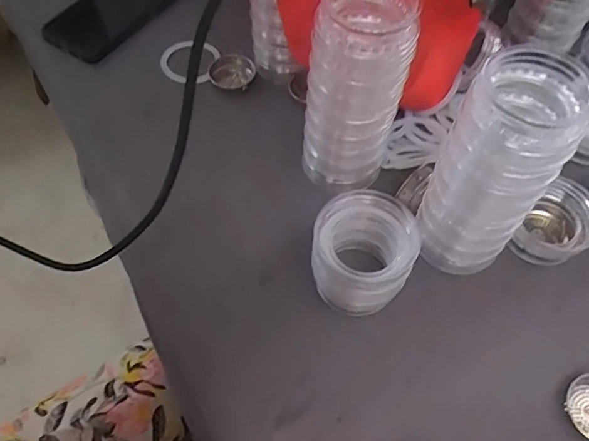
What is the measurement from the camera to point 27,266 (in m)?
1.069

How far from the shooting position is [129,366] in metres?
0.502

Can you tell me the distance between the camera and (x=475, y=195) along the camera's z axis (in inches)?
13.02

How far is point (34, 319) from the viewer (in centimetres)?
114.0

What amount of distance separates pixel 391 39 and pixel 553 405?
262mm

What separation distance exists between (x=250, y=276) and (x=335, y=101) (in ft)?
0.481

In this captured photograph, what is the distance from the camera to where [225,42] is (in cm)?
51.3

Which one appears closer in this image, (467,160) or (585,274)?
(467,160)

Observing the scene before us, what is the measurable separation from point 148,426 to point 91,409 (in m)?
0.053

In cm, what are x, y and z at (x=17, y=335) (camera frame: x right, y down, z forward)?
(-64.2, 26.6, 115.5)

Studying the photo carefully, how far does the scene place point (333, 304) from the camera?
0.371 meters

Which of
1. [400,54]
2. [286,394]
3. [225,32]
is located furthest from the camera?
[225,32]

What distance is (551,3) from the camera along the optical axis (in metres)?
0.455

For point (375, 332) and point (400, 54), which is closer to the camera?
point (400, 54)

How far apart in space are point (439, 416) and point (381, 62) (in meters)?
0.236

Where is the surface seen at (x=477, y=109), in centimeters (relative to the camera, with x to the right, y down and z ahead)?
(10.4, -6.3, 28.4)

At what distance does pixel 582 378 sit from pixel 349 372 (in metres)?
0.156

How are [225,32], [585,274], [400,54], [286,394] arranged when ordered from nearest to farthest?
[400,54], [286,394], [585,274], [225,32]

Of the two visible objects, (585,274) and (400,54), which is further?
(585,274)

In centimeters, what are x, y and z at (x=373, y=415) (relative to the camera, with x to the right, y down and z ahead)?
(5.3, 13.0, 33.4)

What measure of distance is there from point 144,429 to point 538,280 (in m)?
0.368

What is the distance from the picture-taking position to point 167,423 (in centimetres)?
48.0

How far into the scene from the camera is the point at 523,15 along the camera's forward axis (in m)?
0.478
